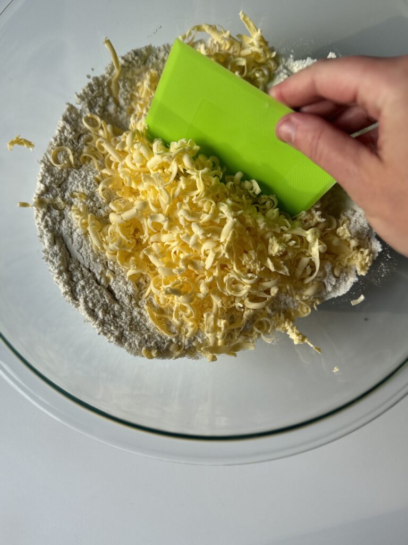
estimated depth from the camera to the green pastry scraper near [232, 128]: 36.3 cm.
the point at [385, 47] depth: 40.3 cm.
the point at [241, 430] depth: 38.3 cm.
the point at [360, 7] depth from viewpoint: 40.2 cm.
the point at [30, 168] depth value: 40.9 cm.
